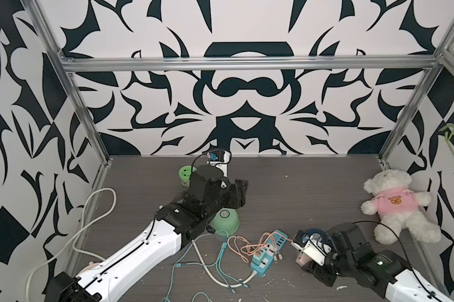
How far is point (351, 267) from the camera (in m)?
0.61
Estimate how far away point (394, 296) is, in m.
0.54
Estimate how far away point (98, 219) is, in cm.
102.2
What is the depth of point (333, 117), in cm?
113.1
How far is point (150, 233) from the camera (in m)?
0.52
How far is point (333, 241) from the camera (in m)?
0.65
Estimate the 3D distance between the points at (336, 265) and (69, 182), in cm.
86.8
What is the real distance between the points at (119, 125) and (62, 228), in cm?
43.5
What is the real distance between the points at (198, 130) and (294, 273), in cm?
63.6
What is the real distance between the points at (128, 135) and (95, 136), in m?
0.12
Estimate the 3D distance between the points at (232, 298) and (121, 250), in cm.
46.7
